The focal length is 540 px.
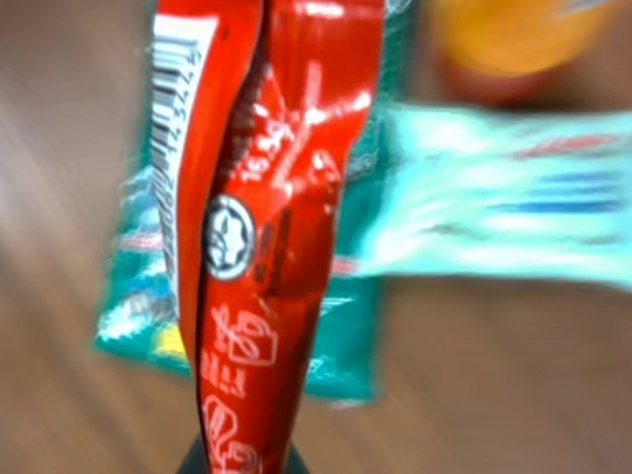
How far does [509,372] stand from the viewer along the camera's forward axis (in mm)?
261

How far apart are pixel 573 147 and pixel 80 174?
241 millimetres

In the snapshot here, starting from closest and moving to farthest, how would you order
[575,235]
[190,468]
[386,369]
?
[190,468] → [575,235] → [386,369]

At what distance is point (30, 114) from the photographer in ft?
0.937

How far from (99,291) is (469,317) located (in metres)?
0.188

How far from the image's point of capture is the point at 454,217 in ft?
0.806

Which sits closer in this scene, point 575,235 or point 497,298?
point 575,235

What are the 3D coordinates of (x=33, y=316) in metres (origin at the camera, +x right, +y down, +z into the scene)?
(-0.155, 0.043, 0.274)

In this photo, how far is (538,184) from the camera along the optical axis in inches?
9.67

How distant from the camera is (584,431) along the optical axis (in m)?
0.257

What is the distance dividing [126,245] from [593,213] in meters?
0.212

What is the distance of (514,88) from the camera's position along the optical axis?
245 mm

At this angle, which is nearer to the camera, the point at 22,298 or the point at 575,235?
the point at 575,235

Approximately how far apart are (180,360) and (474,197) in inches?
6.07

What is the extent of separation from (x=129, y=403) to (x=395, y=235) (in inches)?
6.29

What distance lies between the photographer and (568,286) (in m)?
0.263

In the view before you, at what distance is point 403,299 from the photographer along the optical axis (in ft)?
0.871

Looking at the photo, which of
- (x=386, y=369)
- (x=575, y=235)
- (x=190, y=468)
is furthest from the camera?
(x=386, y=369)

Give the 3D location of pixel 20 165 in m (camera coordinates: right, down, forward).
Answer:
(-0.166, -0.040, 0.283)

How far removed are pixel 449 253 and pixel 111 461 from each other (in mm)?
200

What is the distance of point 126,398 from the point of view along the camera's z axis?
26.7cm

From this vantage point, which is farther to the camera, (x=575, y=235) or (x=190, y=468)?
(x=575, y=235)

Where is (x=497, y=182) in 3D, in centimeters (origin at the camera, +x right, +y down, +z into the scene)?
(7.8, -2.3, 24.7)
